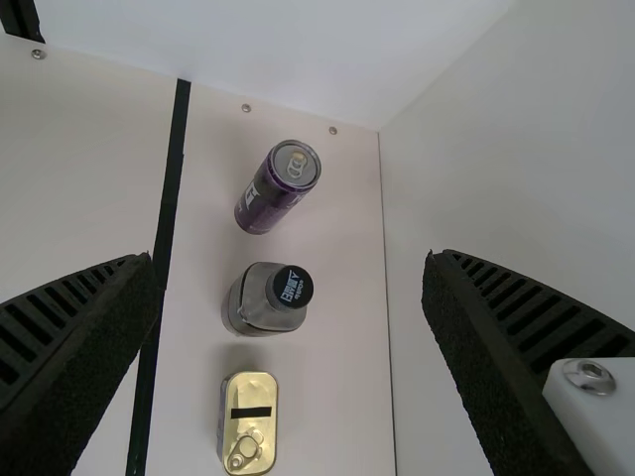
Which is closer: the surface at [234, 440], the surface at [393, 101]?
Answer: The surface at [234, 440].
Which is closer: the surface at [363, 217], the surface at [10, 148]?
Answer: The surface at [10, 148].
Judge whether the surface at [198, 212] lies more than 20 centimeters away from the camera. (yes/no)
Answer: Yes.
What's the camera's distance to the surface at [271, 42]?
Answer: 48 centimeters.
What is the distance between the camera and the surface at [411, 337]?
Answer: 51 centimeters.
